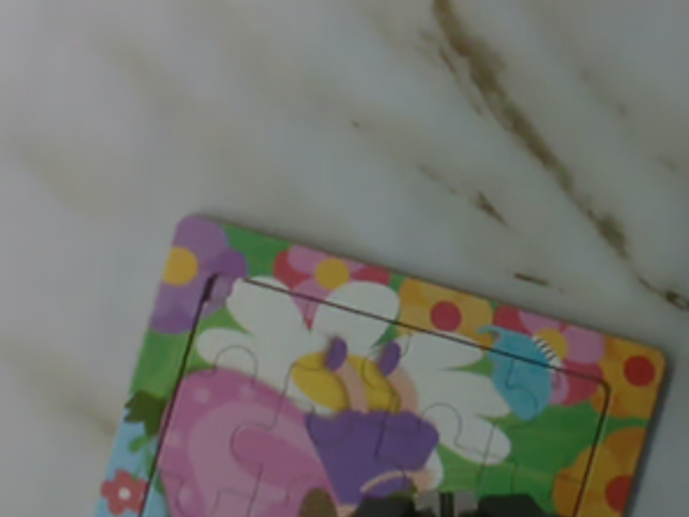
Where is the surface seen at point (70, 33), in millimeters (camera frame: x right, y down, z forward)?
(-79, -66, 317)

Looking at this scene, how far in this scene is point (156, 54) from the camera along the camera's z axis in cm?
31.4

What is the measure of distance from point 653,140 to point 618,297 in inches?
1.87

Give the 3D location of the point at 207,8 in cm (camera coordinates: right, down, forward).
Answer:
(-4.0, -7.3, 31.1)

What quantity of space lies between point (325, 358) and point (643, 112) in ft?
0.386

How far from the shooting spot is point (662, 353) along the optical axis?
301 millimetres

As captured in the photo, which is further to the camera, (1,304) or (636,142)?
(1,304)

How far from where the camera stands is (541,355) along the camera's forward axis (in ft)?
0.989

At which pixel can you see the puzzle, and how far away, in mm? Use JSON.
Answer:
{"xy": [390, 383], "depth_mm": 307}

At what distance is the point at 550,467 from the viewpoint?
0.303m

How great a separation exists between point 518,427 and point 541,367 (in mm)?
19

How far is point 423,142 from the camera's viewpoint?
30.6cm

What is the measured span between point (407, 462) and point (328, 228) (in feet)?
0.238

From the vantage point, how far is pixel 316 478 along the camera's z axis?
312 millimetres

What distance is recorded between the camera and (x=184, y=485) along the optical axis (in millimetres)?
319

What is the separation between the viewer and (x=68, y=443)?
32.5 centimetres
